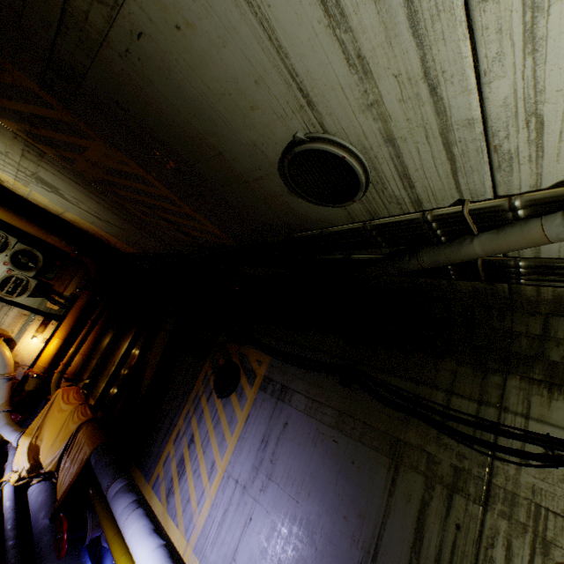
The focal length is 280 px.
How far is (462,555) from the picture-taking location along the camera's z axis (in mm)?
3109

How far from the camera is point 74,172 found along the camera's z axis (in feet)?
16.8

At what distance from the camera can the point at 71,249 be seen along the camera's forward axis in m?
9.50

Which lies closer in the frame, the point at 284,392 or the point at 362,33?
the point at 362,33

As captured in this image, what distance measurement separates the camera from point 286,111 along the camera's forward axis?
7.14 ft

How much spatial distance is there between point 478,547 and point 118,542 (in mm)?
5453

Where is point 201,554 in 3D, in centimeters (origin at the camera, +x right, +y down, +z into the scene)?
(-141, 477, 493)

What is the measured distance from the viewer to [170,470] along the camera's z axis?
6312mm

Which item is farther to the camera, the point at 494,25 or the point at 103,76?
the point at 103,76

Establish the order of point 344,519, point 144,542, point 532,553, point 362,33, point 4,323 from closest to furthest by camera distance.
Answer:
point 362,33, point 532,553, point 344,519, point 144,542, point 4,323

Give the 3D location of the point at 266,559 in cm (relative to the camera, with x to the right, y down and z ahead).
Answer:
(-23, 420, 427)

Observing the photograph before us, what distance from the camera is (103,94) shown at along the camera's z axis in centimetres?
285

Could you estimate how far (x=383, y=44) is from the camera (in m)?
1.54

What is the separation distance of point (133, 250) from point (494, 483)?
10493 millimetres

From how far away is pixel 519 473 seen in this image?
124 inches

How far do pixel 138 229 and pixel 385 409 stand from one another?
6.60m

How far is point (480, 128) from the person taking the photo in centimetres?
174

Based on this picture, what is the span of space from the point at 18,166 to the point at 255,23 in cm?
711

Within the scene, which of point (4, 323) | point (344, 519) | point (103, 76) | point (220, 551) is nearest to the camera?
point (103, 76)

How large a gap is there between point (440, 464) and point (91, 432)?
24.6ft

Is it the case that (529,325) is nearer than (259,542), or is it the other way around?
(529,325)

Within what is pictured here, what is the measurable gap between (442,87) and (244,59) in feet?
4.22

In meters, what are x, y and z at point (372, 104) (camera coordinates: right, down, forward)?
(0.60, -1.18, 1.87)
